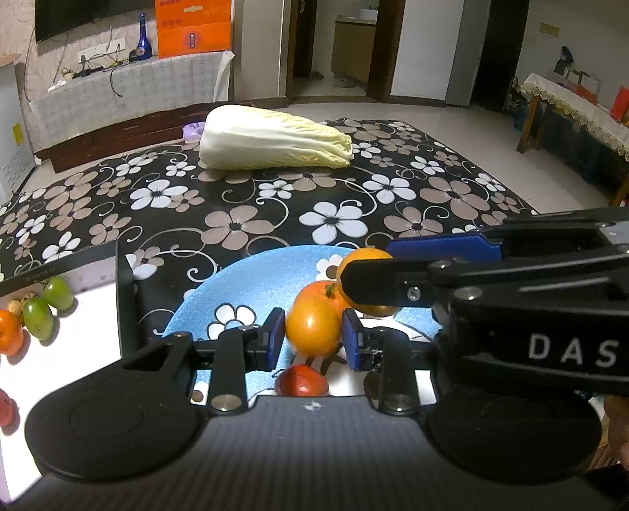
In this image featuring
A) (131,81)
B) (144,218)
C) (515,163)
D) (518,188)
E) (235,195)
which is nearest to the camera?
(144,218)

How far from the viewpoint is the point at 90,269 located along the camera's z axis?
197 mm

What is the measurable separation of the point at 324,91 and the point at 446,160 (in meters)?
2.434

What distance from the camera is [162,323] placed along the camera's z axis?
20.0 cm

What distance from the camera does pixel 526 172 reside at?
5.721 ft

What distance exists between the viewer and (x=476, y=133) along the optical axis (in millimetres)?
2186

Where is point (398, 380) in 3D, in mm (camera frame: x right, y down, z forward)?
(22, 36, 70)

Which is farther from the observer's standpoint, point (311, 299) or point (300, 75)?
point (300, 75)

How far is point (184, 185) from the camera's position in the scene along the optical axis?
0.342 m

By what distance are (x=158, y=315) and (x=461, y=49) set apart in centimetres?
341.1

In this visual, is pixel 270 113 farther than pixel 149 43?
No

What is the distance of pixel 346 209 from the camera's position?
32.7 cm

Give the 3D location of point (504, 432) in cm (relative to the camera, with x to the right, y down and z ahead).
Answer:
(3.9, 3.8, 4.1)

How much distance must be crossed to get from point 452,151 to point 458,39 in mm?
2831

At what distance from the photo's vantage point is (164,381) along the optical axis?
0.204 ft

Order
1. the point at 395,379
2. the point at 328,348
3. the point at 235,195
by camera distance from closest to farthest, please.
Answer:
the point at 395,379 < the point at 328,348 < the point at 235,195

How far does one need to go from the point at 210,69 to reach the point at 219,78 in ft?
0.240

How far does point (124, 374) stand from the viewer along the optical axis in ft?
0.201

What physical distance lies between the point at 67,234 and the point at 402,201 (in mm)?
415

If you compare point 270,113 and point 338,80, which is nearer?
point 270,113

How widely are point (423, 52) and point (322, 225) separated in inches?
109.71

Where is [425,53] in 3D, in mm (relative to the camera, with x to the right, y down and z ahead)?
(1046, -1822, 2176)

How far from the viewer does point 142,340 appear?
184 millimetres
